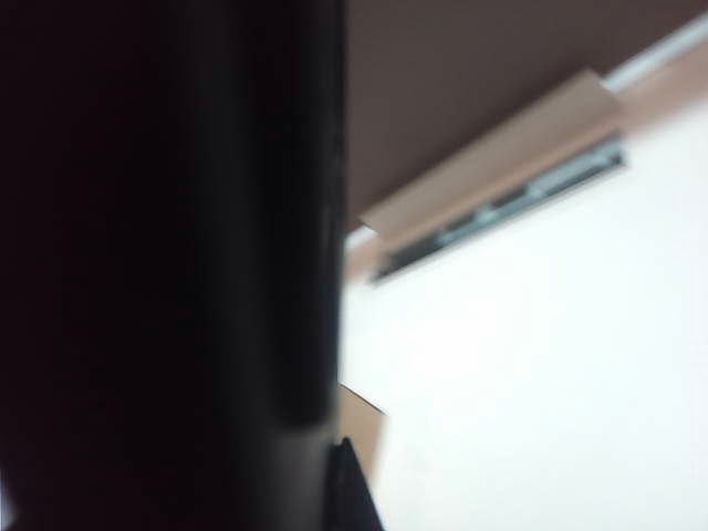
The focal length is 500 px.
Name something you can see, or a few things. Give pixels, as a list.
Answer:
- phone (166, 267)

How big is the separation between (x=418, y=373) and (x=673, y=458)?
0.853 ft

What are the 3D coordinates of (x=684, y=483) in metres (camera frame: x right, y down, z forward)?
(0.173, 0.118, 0.268)

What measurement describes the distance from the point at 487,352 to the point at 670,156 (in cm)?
22.9

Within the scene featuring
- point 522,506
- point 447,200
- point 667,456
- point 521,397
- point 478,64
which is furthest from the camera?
point 447,200

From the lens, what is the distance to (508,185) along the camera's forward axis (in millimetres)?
616

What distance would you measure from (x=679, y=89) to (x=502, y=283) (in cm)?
24.7

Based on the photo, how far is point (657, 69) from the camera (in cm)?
52.7

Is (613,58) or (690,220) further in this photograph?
(613,58)

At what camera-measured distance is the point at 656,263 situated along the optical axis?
373mm

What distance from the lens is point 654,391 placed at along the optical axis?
1.030 feet

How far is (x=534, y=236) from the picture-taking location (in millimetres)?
510

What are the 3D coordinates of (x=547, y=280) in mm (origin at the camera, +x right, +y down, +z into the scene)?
(168, 15, 454)

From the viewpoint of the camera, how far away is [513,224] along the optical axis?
556 millimetres

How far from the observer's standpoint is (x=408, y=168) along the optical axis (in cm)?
69.4

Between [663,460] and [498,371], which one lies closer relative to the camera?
[663,460]

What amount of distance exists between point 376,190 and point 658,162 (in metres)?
0.385

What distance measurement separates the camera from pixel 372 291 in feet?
2.386
